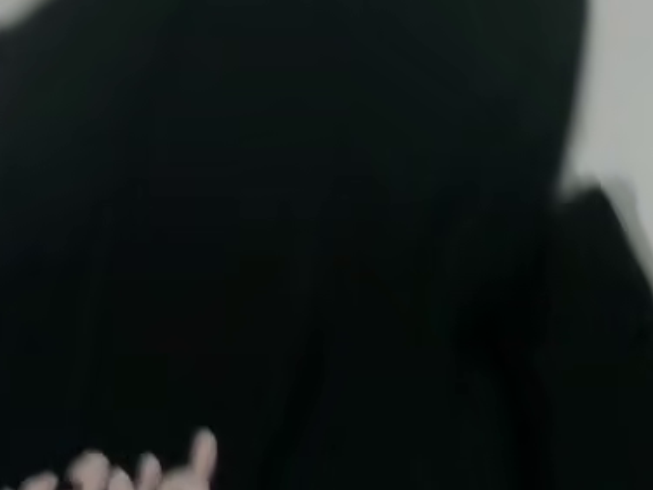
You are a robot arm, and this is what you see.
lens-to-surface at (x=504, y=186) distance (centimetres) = 38
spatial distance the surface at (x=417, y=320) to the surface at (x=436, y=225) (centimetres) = 4
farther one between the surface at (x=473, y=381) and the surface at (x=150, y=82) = surface at (x=150, y=82)
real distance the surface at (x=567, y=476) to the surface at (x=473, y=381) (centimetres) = 4
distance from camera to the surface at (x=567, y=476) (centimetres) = 31
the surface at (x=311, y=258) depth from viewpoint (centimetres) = 44
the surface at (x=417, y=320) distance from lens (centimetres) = 38
